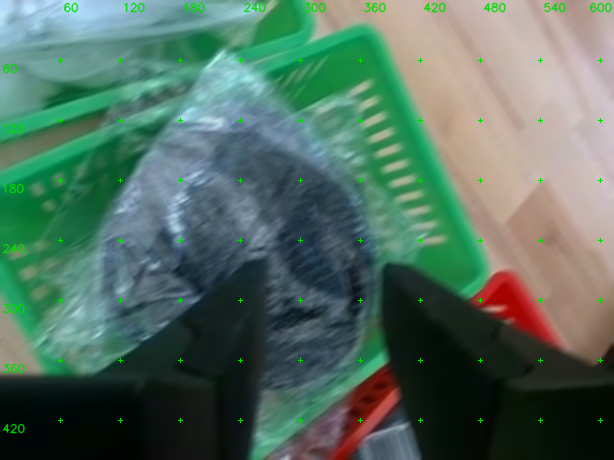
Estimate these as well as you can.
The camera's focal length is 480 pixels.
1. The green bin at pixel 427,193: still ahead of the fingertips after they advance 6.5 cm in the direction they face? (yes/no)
yes
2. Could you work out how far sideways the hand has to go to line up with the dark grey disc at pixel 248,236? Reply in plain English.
2 cm left or so.
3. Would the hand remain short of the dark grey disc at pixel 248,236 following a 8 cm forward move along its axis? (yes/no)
no
